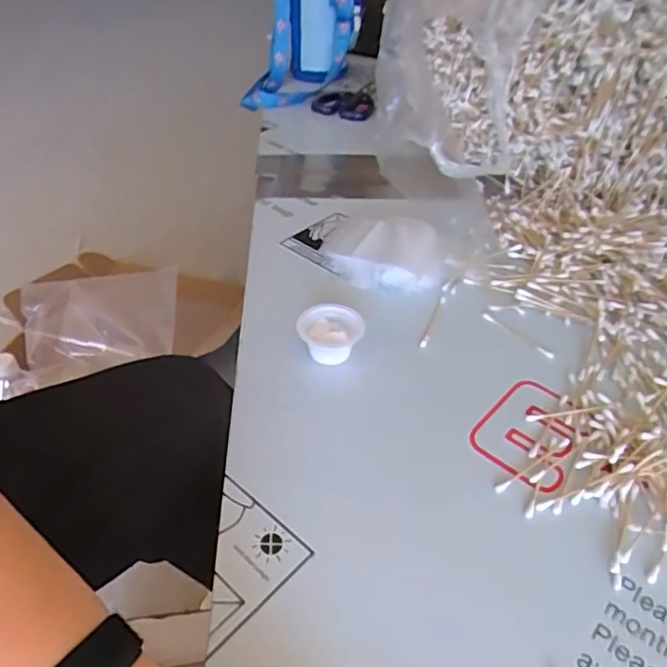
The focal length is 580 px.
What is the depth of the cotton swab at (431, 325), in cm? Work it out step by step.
Opposite edges: (443, 296), (420, 348)
Real size ~ 5.1 cm
Size in the image = sqrt((443 - 420)**2 + (348 - 296)**2) = 57 px
Depth = focal length * real size / size in the image = 580 * 5.1 / 57 = 51.9 cm
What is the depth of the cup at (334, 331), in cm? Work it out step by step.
Opposite edges: (296, 329), (365, 329)
Real size ~ 5.8 cm
Size in the image = 365 - 296 = 69 px
Depth = focal length * real size / size in the image = 580 * 5.8 / 69 = 48.8 cm
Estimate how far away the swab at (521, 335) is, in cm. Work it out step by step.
Opposite edges: (484, 312), (555, 356)
Real size ~ 7.4 cm
Size in the image = sqrt((555 - 484)**2 + (356 - 312)**2) = 84 px
Depth = focal length * real size / size in the image = 580 * 7.4 / 84 = 51.1 cm
